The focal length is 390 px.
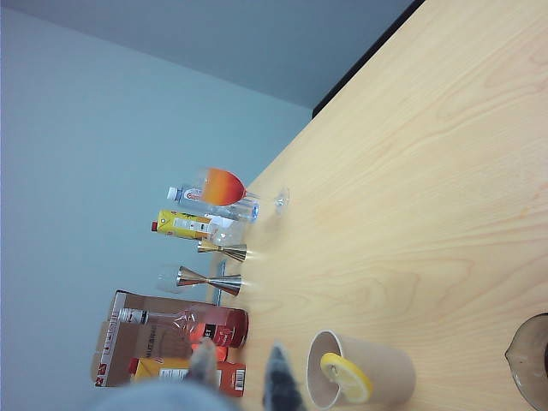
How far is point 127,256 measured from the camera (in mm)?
1849

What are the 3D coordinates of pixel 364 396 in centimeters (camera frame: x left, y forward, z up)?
(-7.6, 34.8, -17.0)

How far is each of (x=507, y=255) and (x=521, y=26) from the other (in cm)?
22.0

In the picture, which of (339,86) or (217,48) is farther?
(339,86)

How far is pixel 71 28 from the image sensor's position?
204.6 cm

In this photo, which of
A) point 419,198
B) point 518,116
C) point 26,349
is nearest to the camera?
point 518,116

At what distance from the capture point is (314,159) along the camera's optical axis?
0.764 meters

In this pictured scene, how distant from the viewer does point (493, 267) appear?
0.345 metres

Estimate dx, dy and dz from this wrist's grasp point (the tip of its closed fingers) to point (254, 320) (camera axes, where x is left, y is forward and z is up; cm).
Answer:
(4.6, 78.9, -22.7)

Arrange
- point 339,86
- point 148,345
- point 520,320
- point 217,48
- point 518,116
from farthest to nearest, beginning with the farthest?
point 339,86
point 217,48
point 148,345
point 518,116
point 520,320

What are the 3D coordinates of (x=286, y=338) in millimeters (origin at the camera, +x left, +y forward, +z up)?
(-14, 708, -244)

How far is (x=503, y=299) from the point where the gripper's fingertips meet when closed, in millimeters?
310

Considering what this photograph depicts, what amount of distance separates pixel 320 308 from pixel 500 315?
31.8 centimetres

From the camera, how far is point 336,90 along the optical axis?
239.6 centimetres

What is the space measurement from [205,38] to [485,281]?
79.99 inches

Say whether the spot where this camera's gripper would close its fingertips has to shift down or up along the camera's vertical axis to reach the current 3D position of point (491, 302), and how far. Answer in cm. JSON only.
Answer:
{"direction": "down", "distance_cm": 4.8}

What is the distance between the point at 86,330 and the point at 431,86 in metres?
1.720

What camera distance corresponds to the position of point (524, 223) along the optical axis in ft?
1.073

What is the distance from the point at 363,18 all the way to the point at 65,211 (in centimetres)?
165.3

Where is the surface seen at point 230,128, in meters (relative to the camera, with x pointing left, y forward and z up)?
(0.286, 2.309, 0.453)

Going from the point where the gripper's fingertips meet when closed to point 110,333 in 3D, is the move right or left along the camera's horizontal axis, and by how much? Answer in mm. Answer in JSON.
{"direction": "left", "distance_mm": 448}

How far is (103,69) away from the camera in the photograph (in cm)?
207.2

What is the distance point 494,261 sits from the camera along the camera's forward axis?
345 mm

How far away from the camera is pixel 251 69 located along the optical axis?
7.463ft

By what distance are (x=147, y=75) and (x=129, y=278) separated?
111.9 cm

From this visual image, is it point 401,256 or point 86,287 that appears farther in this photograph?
point 86,287

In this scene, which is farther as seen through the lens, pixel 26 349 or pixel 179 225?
pixel 26 349
